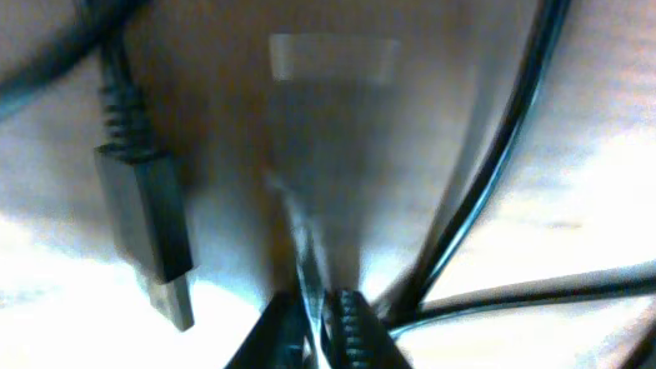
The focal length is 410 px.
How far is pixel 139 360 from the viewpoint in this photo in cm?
9.7

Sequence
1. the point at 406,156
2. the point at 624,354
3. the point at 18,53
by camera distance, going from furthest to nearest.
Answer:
the point at 624,354 → the point at 406,156 → the point at 18,53

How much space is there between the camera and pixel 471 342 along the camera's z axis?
0.383ft

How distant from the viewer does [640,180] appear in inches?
3.75

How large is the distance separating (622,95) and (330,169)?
0.199 feet

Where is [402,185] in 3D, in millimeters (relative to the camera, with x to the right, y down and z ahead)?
(15, 0, 84)

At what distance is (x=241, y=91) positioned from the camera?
0.067 meters

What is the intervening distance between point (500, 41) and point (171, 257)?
71 millimetres

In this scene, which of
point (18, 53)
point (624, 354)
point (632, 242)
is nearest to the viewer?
point (18, 53)

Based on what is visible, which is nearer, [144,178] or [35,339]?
[144,178]

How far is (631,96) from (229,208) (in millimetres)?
84

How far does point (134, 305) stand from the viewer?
88 mm

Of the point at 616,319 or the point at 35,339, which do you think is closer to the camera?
the point at 35,339

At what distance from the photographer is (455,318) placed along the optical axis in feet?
0.359

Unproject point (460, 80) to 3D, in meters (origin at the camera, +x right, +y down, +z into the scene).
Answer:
(0.024, -0.019, 0.074)

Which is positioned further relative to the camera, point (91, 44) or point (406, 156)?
point (406, 156)

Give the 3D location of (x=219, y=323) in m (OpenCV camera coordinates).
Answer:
(-0.026, 0.032, 0.095)

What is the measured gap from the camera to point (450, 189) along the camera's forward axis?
0.086 metres

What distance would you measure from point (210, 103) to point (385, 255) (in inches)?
2.02

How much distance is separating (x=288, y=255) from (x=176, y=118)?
38 millimetres

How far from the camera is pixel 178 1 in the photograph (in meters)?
0.058

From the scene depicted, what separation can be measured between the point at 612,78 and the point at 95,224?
0.104 m

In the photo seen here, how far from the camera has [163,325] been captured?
9.3 cm
